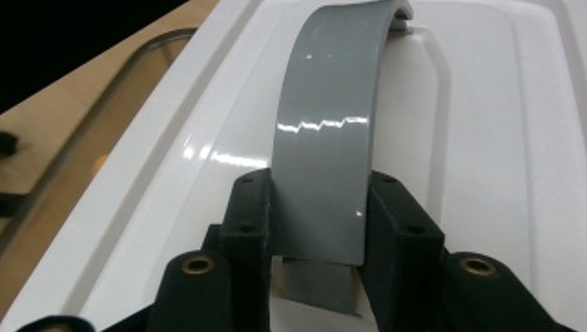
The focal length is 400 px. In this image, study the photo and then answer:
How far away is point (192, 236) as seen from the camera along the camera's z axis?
0.140m

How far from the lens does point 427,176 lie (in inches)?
5.96

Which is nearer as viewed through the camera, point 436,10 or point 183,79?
point 183,79

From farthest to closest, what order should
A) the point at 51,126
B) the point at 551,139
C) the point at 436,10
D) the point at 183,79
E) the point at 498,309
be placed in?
1. the point at 51,126
2. the point at 436,10
3. the point at 183,79
4. the point at 551,139
5. the point at 498,309

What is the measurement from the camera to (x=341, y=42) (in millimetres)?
122

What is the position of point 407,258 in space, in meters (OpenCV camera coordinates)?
(0.022, 0.018, 0.075)

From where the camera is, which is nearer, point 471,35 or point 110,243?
point 110,243

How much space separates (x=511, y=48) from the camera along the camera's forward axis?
0.194 metres

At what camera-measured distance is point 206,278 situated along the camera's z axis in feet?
0.218

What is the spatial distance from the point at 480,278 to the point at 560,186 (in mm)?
91

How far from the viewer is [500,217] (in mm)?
131

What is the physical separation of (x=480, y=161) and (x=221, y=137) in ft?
0.345

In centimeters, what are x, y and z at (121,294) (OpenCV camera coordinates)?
(-5.5, 4.1, 12.2)

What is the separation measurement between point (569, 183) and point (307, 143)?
9.7cm

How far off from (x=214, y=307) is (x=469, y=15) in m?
0.206

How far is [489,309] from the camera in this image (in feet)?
0.201

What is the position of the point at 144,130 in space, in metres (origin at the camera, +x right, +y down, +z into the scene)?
(-0.066, -0.016, 0.173)

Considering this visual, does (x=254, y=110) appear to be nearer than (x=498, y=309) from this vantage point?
No

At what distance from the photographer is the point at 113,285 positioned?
0.409 feet

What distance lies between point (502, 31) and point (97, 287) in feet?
0.689

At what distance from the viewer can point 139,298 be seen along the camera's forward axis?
12.1 cm

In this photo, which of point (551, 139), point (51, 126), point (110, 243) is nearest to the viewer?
point (110, 243)

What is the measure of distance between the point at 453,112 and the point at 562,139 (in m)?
0.041
